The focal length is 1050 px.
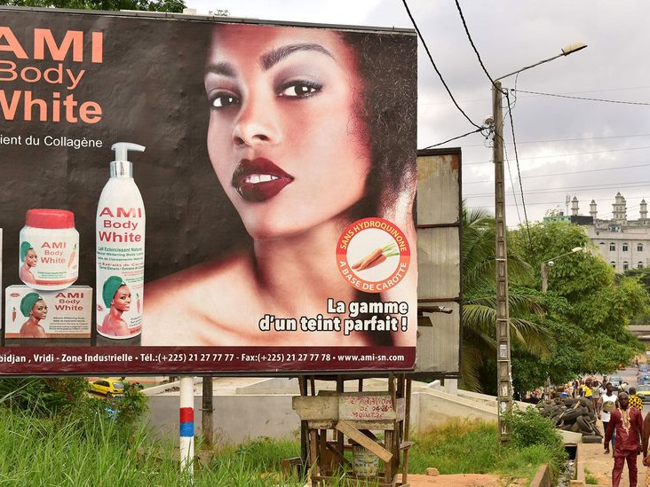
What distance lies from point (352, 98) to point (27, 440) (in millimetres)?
4837

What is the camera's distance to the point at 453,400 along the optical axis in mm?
22857

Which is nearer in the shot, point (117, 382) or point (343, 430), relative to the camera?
point (343, 430)

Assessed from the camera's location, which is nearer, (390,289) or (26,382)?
(390,289)

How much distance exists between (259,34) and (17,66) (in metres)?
2.45

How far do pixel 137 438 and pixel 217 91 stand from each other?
14.0ft

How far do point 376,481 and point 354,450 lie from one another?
5.92 ft

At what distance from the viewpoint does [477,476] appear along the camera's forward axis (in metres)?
15.3

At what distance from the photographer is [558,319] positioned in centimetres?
4066

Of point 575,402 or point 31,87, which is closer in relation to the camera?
point 31,87

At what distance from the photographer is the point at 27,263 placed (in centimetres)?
1042

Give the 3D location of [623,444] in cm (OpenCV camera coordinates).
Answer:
(403, 272, 1397)

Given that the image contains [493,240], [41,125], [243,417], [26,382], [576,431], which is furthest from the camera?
[493,240]

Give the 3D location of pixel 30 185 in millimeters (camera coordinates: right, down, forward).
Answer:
(-2896, -569, 10431)

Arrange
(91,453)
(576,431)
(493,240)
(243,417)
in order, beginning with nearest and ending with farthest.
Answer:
1. (91,453)
2. (243,417)
3. (576,431)
4. (493,240)

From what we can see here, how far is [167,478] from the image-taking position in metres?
7.29

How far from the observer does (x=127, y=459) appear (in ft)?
23.9

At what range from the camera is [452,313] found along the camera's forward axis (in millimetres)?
13055

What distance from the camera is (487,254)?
31.8 meters

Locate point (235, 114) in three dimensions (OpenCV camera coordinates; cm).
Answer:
(-92, -133, 1084)

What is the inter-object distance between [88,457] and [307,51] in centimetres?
527

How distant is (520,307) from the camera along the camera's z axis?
34296 mm

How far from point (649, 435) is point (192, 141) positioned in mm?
5765
